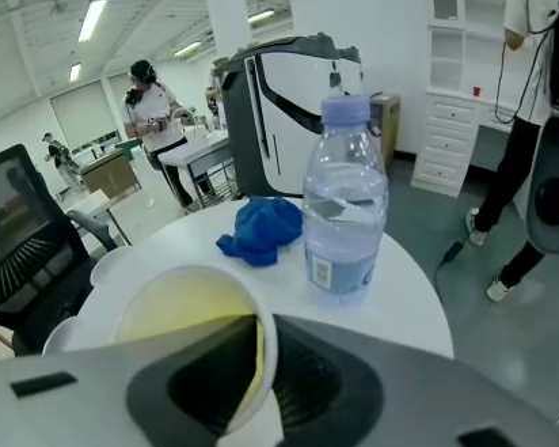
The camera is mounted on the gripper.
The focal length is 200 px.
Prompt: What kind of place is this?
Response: An indoor lab or workshop

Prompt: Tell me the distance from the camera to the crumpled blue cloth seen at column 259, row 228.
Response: 267mm

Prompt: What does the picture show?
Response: A gripper's view of a round white table with a plastic bottle, a crumpled cloth and cups on it, with a large machine and people in the room behind.

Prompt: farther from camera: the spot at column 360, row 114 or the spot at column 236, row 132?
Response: The spot at column 236, row 132

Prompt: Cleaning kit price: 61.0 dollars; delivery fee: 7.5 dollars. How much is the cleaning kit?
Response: 61.0 dollars

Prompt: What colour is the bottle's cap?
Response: The bottle's cap is light purple.

